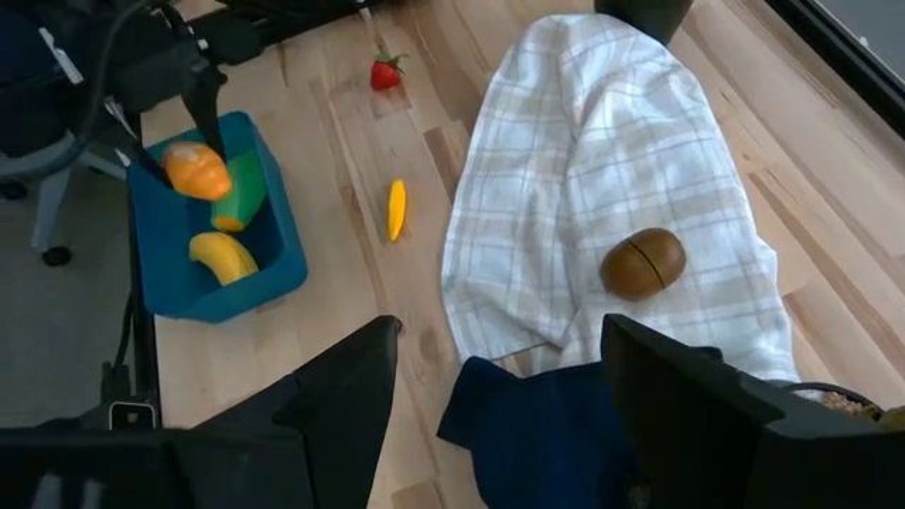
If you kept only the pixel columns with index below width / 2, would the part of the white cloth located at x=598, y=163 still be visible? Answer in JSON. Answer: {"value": "no"}
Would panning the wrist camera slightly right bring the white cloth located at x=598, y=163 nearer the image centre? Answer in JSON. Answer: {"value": "yes"}
